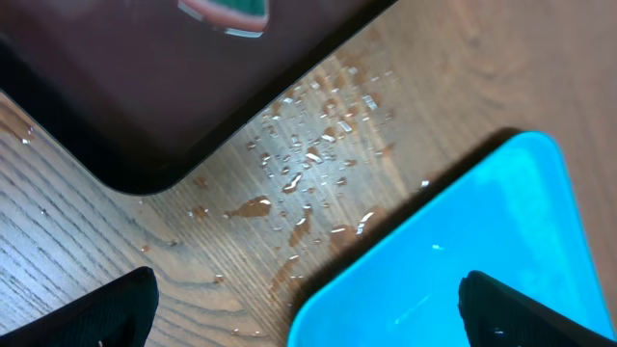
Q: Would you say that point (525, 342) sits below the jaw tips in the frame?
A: yes
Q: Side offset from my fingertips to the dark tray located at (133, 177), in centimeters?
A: 10.1 to the left
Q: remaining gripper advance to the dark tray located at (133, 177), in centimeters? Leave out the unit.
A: 9.0
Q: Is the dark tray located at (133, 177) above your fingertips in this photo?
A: yes
